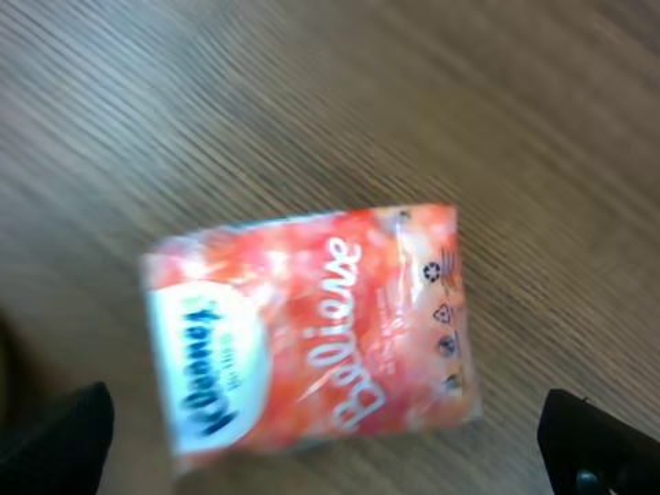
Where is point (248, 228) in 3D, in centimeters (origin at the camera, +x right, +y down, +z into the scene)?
(-1.9, -0.4, 10.4)

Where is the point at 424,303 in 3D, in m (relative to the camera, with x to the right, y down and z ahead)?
(0.021, 0.013, 0.101)

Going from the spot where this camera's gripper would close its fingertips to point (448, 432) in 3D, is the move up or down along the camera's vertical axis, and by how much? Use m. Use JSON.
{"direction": "down", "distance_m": 0.019}

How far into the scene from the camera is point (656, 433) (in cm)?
13.4

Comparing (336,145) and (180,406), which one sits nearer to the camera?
(180,406)

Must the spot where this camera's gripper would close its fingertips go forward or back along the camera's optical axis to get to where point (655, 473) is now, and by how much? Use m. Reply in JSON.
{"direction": "back", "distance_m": 0.032}

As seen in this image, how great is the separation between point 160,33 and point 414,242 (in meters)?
0.098

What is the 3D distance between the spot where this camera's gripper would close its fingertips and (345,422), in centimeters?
0.7

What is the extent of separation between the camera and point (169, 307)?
0.098 m

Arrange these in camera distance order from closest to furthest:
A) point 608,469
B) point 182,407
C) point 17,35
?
1. point 608,469
2. point 182,407
3. point 17,35

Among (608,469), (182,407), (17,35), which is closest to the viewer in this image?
(608,469)

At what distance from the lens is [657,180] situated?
0.461 feet

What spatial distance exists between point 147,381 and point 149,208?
0.159 feet

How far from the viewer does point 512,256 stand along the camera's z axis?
13.5cm

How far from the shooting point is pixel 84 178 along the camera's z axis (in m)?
0.126

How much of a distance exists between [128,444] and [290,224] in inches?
3.03

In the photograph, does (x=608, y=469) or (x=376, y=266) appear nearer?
(x=608, y=469)

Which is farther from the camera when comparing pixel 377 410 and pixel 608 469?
pixel 377 410

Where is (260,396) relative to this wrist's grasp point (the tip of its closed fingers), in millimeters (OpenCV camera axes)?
(-14, -3, 0)

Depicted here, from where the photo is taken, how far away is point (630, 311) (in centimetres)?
13.6

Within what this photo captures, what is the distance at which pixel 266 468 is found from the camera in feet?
0.406

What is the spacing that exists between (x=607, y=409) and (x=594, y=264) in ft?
0.142

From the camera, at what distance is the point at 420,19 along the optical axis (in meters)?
0.138

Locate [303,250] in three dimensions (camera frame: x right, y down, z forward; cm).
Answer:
(-0.6, 0.1, 10.1)

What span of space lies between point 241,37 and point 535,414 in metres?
0.142

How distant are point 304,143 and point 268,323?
59mm

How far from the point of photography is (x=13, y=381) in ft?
0.394
